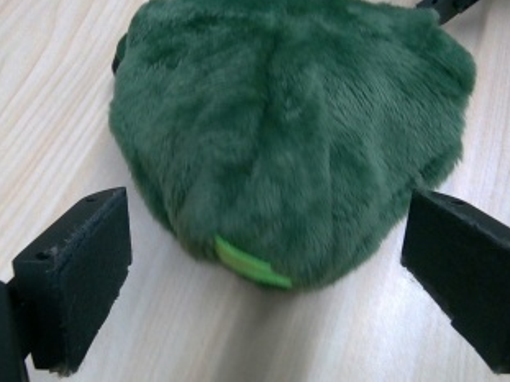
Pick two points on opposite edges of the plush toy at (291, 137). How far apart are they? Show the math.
Real span: about 14.1 cm
Edges: (110, 106), (453, 165)
Span in pixels = sqrt((453 - 110)^2 + (165 - 106)^2) = 348 px
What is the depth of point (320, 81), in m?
0.128
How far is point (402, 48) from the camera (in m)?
0.141
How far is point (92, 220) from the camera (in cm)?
7.9
